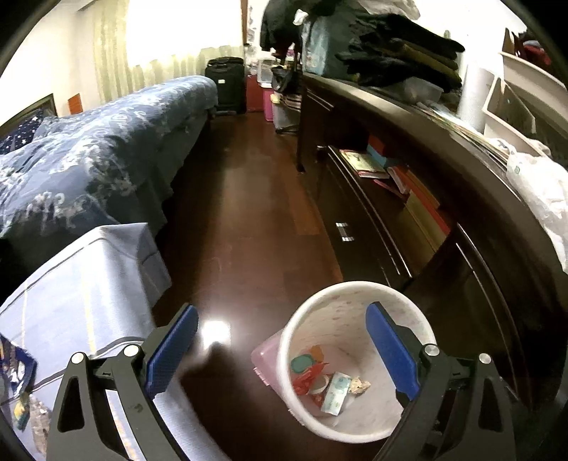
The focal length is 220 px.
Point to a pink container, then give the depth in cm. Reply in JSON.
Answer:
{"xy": [266, 358], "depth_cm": 45.5}

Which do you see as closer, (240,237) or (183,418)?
(183,418)

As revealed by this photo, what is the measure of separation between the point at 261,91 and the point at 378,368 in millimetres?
2637

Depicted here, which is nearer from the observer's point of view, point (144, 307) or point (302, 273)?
point (144, 307)

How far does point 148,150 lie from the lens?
0.539 metres

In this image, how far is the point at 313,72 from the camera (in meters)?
0.724

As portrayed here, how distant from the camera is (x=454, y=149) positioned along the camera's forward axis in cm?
21.9

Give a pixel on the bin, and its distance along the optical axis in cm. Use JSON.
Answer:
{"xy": [305, 319], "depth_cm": 26.9}

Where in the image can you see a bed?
[88,156]

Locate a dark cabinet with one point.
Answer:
(426, 212)

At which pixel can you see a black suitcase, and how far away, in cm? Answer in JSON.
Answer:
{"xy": [225, 83], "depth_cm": 187.1}

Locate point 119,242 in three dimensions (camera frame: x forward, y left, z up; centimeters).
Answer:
(25.9, 23.8, 0.2)

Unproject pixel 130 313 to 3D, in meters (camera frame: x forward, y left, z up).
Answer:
(0.174, 0.153, -0.071)

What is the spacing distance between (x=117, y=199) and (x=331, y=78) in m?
0.790

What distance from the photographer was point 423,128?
10.78 inches

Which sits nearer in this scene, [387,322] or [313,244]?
[387,322]

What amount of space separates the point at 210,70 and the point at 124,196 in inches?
89.77

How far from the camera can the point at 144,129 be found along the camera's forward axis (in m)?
0.491

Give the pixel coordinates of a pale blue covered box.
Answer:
(82, 283)

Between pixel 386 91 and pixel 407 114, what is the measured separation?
0.179 metres

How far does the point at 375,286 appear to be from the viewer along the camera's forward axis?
0.284m

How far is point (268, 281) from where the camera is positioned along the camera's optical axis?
0.782 meters

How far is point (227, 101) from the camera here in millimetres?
2051
